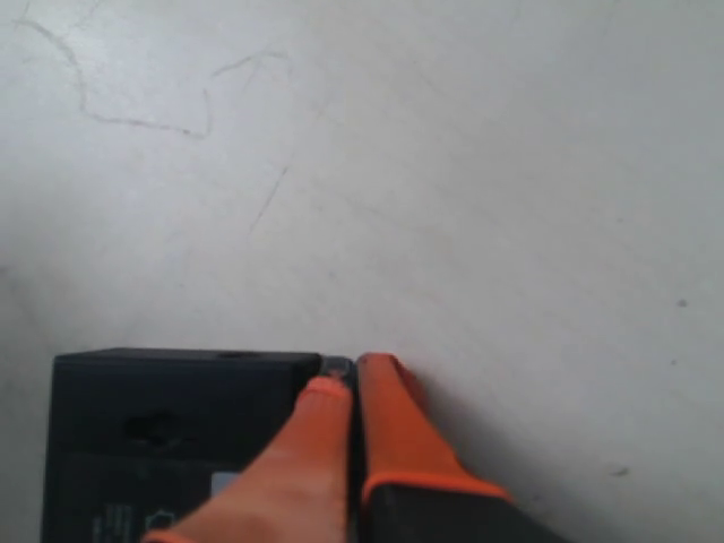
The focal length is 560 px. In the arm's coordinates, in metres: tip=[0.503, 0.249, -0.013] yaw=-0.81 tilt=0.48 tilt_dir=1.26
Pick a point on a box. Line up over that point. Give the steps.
Box: pixel (160, 430)
Spot straight below the gripper: (358, 395)
Offset right in the picture ≈ -0.032 m
Offset up in the picture ≈ -0.003 m
Picture right, in the arm's axes = (cos(yaw), sin(yaw)) = (cos(-0.81), sin(-0.81)) = (0.689, -0.724)
Picture up, in the arm's axes = (-sin(yaw), cos(yaw)) = (0.724, 0.689)
Move = offset right * picture right + offset up * picture up = -0.032 * (0.689, -0.724) + (-0.003) * (0.724, 0.689) = (-0.024, 0.021) m
Target = tip + move = (0.503, 0.249) + (-0.024, 0.021) = (0.479, 0.270) m
Length of the move = sqrt((-0.024)^2 + 0.021^2) = 0.032 m
Already lined up (within 0.02 m)? 0.032 >= 0.02, so no
